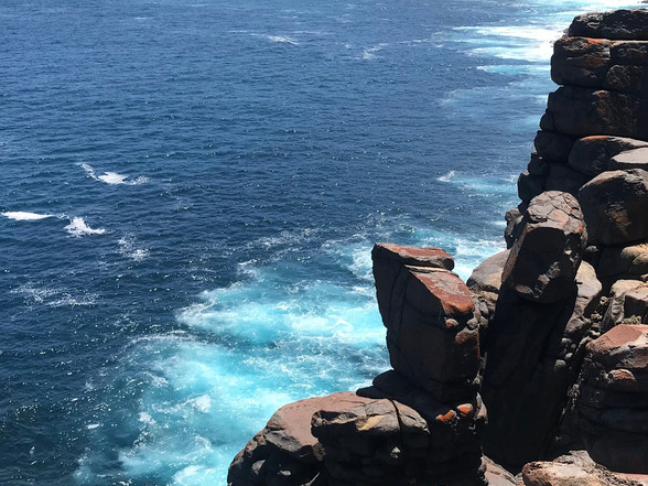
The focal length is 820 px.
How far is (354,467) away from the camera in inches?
850

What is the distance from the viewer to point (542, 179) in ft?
115

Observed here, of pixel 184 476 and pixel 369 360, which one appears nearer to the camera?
pixel 184 476

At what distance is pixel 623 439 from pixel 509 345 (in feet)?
16.9

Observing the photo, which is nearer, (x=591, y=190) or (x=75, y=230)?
(x=591, y=190)

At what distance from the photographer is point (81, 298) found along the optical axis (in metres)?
50.1

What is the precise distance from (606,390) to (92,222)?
46836 mm

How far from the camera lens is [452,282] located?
2310 cm

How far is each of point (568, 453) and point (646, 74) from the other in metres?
19.0

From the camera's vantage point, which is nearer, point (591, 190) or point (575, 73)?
point (591, 190)

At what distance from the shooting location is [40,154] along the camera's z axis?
73385 millimetres

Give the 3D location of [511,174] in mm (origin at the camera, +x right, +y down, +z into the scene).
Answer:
(16026, -5819, 68473)

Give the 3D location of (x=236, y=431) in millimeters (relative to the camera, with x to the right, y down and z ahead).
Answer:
(-4041, 8762, 38802)

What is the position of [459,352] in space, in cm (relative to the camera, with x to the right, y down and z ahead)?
(364, 293, 2191)

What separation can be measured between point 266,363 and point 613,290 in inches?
865

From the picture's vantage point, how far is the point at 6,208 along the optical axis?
61.6m

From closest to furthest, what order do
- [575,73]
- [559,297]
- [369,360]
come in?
[559,297] → [575,73] → [369,360]

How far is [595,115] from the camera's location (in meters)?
33.2

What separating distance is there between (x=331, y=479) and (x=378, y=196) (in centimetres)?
4409

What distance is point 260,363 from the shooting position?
4347cm

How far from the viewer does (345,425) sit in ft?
70.2

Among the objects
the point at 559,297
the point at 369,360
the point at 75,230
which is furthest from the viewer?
the point at 75,230

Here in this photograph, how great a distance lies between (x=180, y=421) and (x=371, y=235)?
2248 cm
